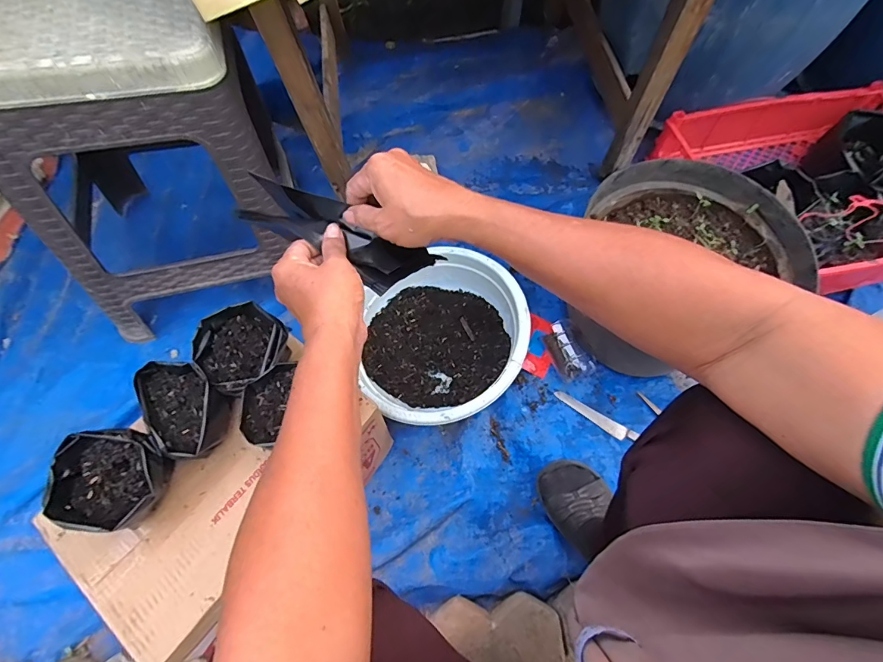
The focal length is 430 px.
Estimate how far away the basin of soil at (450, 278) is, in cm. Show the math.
Endpoints: (444, 246), (444, 424)
Real span: about 29.9 cm
Span in the image = 424 - 246 = 178 px
Distance = focal length * real span / span in the image = 430 * 29.9 / 178 = 72.2 cm
